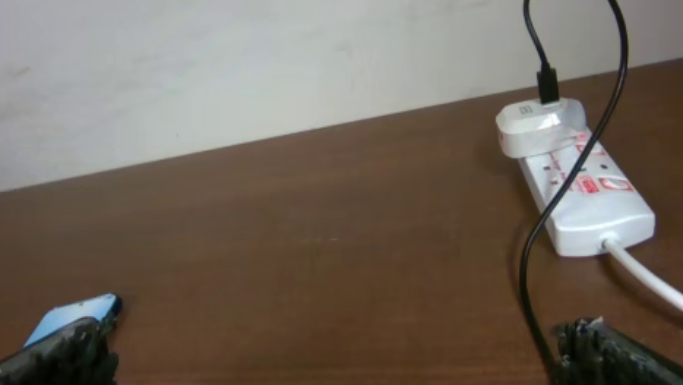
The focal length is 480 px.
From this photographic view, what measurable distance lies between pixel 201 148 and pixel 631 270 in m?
0.553

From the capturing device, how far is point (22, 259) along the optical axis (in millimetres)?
543

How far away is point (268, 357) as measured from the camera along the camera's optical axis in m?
0.326

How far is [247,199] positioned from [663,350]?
389 millimetres

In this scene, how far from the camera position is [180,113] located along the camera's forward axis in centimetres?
64.8

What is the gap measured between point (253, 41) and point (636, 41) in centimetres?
45.1

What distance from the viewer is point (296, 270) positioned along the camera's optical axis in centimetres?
39.7

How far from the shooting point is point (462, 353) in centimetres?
28.8

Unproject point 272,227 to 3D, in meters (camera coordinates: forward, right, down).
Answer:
(0.462, -0.067, 0.034)

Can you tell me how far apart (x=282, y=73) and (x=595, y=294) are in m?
0.440

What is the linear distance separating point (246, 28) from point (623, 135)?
429 mm

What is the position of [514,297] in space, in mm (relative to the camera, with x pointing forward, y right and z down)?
(313, 113, 68)

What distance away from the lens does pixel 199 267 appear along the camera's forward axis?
1.432ft

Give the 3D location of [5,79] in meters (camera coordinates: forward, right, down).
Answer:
(0.648, -0.470, -0.158)

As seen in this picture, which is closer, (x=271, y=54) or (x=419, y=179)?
(x=419, y=179)

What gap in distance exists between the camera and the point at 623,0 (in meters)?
0.514

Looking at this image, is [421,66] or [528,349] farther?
[421,66]

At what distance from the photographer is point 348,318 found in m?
0.336

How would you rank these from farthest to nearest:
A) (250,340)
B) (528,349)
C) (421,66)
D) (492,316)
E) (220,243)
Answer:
(421,66) > (220,243) > (250,340) > (492,316) > (528,349)

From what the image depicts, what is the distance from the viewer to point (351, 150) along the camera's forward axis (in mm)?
554

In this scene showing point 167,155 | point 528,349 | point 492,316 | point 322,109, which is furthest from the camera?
point 167,155

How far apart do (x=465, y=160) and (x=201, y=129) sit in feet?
1.232

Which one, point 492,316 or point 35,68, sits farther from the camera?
point 35,68
